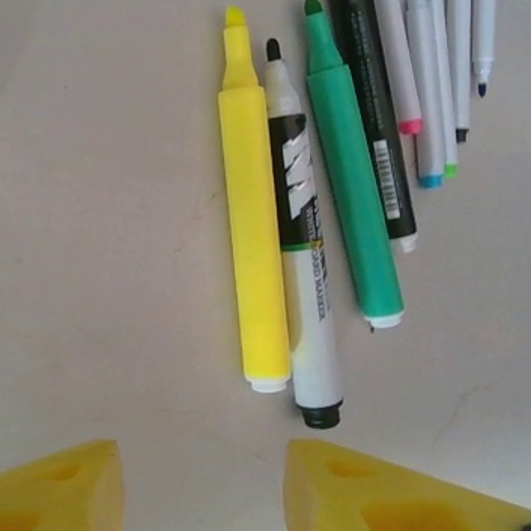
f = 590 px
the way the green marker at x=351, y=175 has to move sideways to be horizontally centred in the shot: left.
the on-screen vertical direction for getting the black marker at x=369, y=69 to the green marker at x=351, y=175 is down
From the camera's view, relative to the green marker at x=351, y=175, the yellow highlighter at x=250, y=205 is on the left.
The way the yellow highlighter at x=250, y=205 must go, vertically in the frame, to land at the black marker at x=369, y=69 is up.
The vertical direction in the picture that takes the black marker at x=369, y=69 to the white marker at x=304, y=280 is down.
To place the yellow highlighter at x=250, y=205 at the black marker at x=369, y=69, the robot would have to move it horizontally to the right in the image.
